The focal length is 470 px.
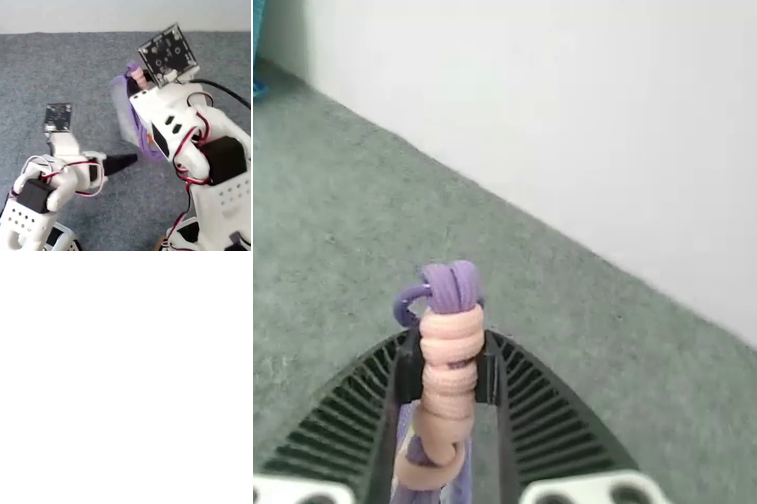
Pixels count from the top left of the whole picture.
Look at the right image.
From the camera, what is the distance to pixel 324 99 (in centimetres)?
57.3

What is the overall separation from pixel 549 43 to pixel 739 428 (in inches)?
15.17

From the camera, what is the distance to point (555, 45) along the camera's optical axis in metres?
0.421

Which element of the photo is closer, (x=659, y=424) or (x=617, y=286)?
(x=659, y=424)

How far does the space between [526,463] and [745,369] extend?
472 millimetres

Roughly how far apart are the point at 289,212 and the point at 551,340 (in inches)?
11.03

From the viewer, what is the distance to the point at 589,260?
522 mm

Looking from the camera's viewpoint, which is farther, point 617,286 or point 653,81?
point 617,286

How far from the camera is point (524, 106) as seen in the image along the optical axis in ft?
1.537

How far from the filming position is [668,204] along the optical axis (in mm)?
463

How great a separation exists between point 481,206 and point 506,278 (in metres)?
0.099

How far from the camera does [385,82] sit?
1.728 feet

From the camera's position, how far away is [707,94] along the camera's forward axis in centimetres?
39.2

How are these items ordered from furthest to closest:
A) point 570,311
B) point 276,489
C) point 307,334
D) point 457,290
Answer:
1. point 570,311
2. point 307,334
3. point 457,290
4. point 276,489

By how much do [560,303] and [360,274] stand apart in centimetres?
19.5

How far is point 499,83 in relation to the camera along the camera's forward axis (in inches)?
18.37

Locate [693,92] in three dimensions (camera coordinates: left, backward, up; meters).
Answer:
(-0.153, -0.395, 0.130)

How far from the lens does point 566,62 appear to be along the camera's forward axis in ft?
1.396

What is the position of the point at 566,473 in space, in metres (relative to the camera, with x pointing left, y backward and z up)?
(-0.010, -0.080, -0.037)

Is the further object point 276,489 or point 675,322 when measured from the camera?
point 675,322

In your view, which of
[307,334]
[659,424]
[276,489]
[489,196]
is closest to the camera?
[276,489]

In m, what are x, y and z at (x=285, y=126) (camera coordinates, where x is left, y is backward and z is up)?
(0.247, -0.525, 0.141)

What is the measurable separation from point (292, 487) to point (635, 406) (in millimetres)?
399
